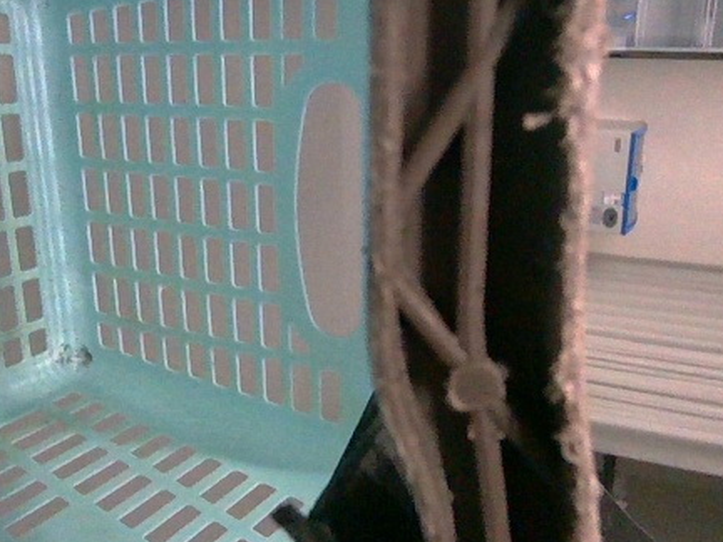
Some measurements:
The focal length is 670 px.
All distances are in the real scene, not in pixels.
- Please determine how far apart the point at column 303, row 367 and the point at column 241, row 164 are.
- About 9.4 centimeters.
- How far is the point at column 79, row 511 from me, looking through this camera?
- About 28.8 centimeters.
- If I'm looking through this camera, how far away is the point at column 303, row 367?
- About 30.4 centimeters.
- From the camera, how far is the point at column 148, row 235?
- About 33.1 centimeters.
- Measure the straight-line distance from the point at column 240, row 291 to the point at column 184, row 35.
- About 11.7 centimeters.
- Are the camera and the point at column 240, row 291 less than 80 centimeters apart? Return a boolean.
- True
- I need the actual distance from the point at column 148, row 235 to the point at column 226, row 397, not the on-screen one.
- About 8.9 centimeters.
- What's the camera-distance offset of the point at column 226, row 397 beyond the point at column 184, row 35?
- About 4.9 centimeters.
